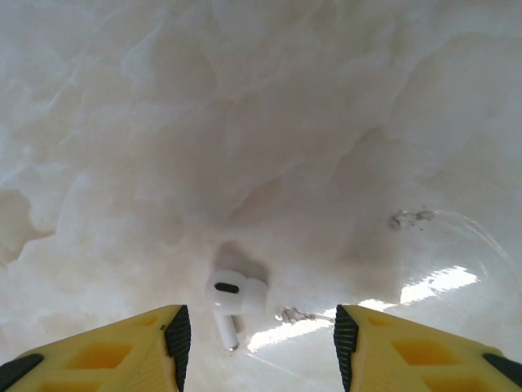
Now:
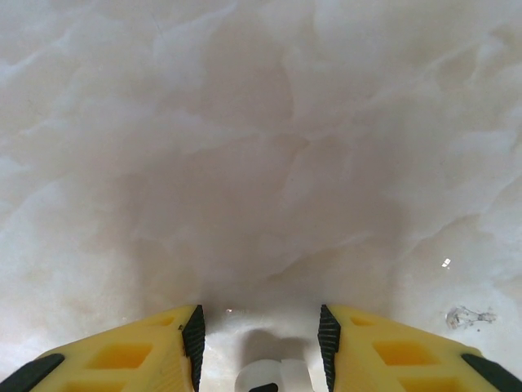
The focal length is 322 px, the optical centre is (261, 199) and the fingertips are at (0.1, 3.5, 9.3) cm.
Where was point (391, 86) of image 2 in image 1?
[278, 43]
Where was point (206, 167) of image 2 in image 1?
[170, 137]
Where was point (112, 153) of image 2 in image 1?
[112, 142]
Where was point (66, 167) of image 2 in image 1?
[87, 159]
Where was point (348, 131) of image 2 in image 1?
[258, 85]
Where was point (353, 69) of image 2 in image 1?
[248, 40]
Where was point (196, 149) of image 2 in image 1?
[161, 126]
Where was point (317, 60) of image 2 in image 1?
[223, 42]
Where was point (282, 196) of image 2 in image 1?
[225, 146]
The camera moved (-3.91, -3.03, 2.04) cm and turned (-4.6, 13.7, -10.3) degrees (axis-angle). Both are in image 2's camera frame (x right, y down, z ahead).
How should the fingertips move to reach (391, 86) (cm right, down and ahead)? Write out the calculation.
In image 1: (278, 43)
Lens distortion: small
Without the rotation = (278, 43) rotated by (4.6, -13.7, 10.3) degrees = (231, 8)
Parallax in x = 231 − 391 = -160 px
Pixels from centre = 231 − 261 = -30 px
Depth = (focal length × move right − pixels from centre × move ahead) / parallax = (322 × (-3.91) − (-30) × 2.04) / (-160) = (-1259.02 − (-61.2)) / (-160) = -1197.82 / (-160) = 7.5 cm
Right of the camera = (x − centre x) × depth / focal length = (391 − 261) × 7.5 / 322 = 3.0 cm
Down from the camera = (y − centre y) × depth / focal length = (86 − 199) × 7.5 / 322 = -2.6 cm
Offset = (right, down, depth) − fingertips = (3.0, -2.6, 7.5) − (0.1, 3.5, 9.3) = (2.9, -6.1, -1.8) cm
Would closing now pinch that exact spot? no
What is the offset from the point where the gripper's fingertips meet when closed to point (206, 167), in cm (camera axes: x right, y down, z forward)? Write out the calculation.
In image 1: (170, 137)
Lens distortion: small
Without the rotation = (170, 137) rotated by (4.6, -13.7, 10.3) degrees = (94, 77)
Parallax in x = 94 − 206 = -112 px
Pixels from centre = 94 − 261 = -167 px
Depth = (focal length × move right − pixels from centre × move ahead) / parallax = (322 × (-3.91) − (-167) × 2.04) / (-112) = (-1259.02 − (-340.68)) / (-112) = -918.34 / (-112) = 8.2 cm
Right of the camera = (x − centre x) × depth / focal length = (206 − 261) × 8.2 / 322 = -1.4 cm
Down from the camera = (y − centre y) × depth / focal length = (167 − 199) × 8.2 / 322 = -0.8 cm
Offset = (right, down, depth) − fingertips = (-1.4, -0.8, 8.2) − (0.1, 3.5, 9.3) = (-1.5, -4.3, -1.1) cm
Would closing now pinch that exact spot? no
